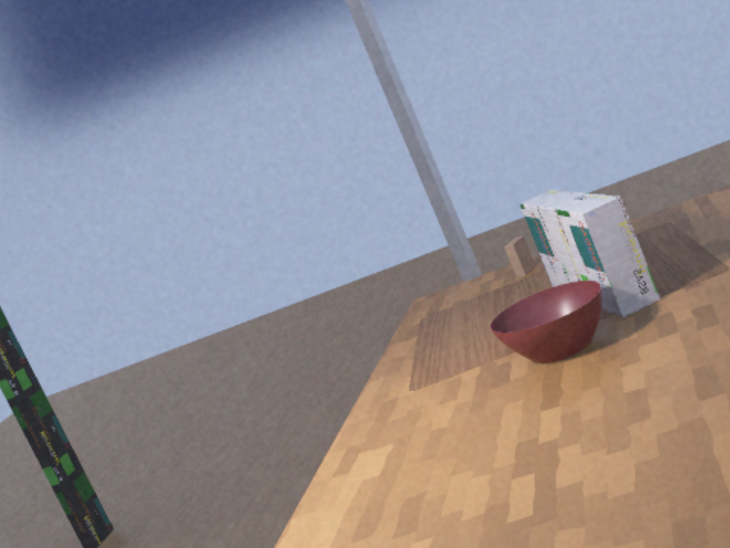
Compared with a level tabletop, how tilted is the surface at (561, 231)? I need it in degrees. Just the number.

90

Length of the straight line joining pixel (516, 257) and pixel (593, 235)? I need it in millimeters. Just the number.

413

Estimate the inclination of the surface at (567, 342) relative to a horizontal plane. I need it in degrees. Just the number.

55

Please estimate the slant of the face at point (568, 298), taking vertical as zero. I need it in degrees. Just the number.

24

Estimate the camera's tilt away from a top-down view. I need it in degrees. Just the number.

80

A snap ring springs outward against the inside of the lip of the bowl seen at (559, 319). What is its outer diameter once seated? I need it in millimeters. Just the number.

140

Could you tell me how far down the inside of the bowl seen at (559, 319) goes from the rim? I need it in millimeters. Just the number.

52

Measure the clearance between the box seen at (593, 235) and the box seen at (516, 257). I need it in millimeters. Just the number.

151

